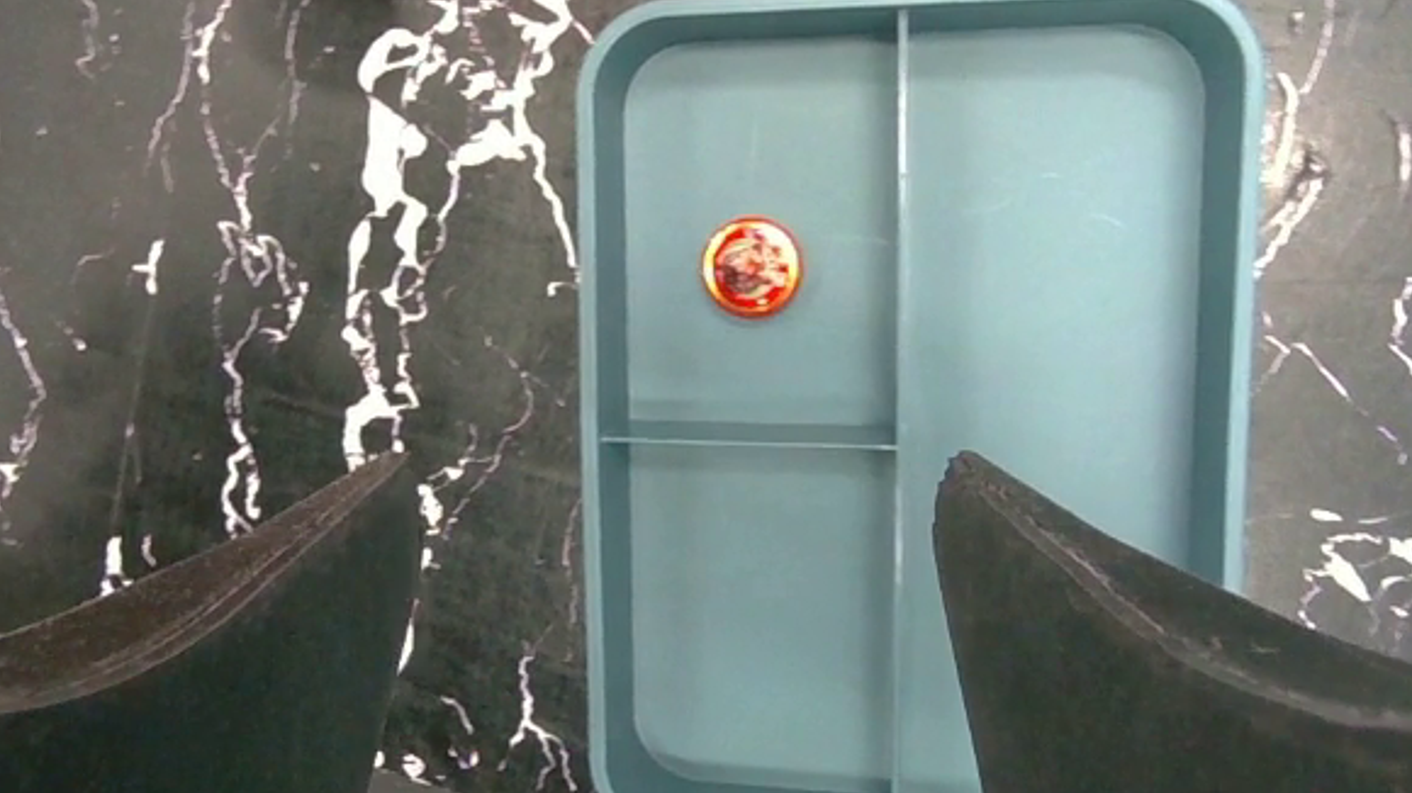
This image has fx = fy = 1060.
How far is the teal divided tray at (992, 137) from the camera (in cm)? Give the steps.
True size ≈ 15.5 cm
Edge pixels: (583, 426), (1245, 426)
Size in the image = 1245 − 583 = 662 px
Depth = focal length × true size ÷ size in the image = 1060 × 15.5 ÷ 662 = 24.8 cm
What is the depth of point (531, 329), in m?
0.296
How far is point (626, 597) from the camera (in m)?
0.293
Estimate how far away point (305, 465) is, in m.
0.313
